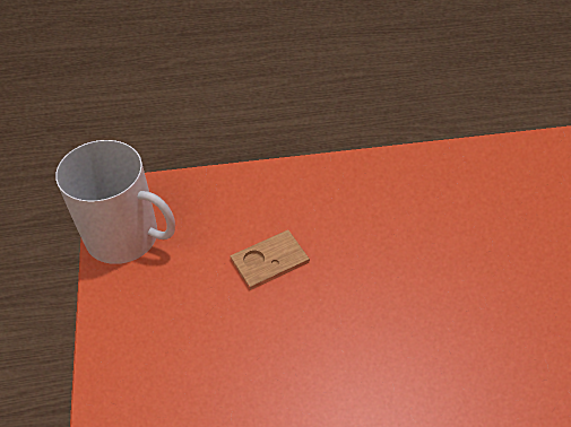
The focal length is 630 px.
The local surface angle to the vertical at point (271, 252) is 90°.
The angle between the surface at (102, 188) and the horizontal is 89°.
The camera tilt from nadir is 40°.
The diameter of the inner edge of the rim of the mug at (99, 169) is 9.1 centimetres.
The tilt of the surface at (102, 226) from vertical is 1°.
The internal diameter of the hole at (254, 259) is 2.6 centimetres.
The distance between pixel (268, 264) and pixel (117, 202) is 19.1 centimetres.
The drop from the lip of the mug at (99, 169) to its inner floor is 11.4 centimetres.
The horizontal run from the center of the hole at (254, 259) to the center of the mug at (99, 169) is 17.4 centimetres.
